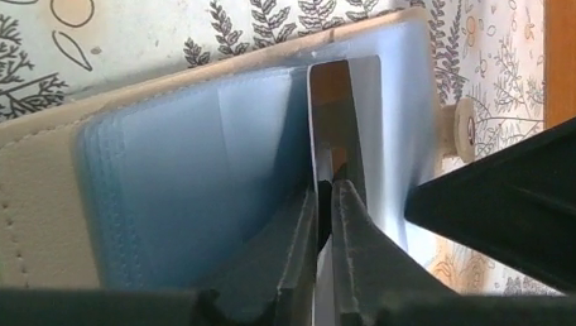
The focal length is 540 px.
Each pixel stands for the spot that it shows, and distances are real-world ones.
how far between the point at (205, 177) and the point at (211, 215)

That's roughly 9mm.

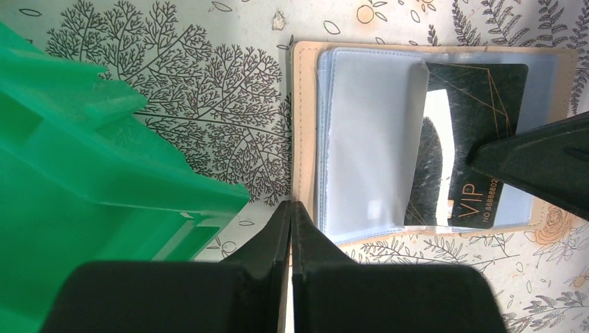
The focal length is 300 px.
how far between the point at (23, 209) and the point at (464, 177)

That's roughly 207mm.

